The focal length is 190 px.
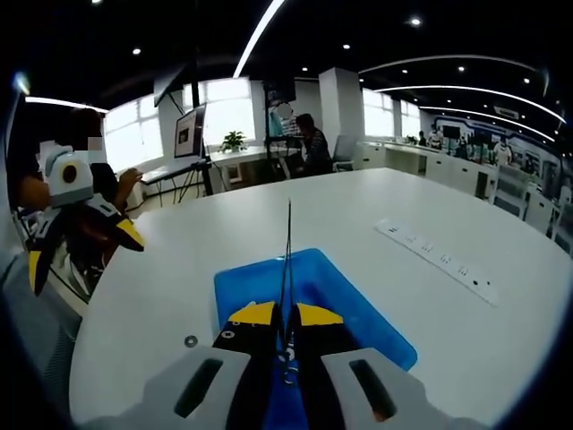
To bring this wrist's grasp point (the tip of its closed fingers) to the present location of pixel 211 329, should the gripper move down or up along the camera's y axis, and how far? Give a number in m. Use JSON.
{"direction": "down", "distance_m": 0.061}

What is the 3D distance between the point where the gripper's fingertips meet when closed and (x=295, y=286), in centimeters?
9.8

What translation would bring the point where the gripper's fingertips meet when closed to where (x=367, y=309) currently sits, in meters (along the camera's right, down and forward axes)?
(0.063, 0.014, 0.009)

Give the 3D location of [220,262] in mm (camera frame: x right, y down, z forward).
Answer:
(-108, 71, 287)

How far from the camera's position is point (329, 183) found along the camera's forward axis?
666 millimetres

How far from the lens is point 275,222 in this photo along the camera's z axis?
404 mm

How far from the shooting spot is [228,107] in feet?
11.753

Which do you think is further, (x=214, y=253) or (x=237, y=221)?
(x=237, y=221)

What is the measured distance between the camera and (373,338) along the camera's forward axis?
123mm

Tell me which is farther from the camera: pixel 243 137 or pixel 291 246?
pixel 243 137

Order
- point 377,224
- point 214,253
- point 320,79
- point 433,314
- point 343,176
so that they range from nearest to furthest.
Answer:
point 433,314
point 214,253
point 377,224
point 343,176
point 320,79

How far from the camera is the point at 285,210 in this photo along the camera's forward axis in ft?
1.508

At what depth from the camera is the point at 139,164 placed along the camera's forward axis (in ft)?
10.553

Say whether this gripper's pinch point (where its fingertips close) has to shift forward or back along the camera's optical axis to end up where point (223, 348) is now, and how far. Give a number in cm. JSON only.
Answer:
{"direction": "back", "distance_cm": 6.7}

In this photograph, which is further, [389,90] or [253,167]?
[389,90]

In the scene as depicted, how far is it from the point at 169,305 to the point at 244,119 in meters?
4.418

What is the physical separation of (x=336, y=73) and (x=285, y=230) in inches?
170.90

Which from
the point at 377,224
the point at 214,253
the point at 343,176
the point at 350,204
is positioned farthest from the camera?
the point at 343,176

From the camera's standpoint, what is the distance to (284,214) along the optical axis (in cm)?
43.8

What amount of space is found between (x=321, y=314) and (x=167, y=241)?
0.384 metres

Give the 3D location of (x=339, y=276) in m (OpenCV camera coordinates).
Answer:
(0.051, 0.056, 0.173)

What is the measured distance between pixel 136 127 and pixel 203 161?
4.222 metres

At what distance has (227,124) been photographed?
371.6 cm

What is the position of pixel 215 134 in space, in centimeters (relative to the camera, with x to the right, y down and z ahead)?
(-160.2, -185.5, 368.4)

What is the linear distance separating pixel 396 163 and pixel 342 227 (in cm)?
296.0

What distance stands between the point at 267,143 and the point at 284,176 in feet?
2.136

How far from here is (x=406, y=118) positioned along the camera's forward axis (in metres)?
4.704
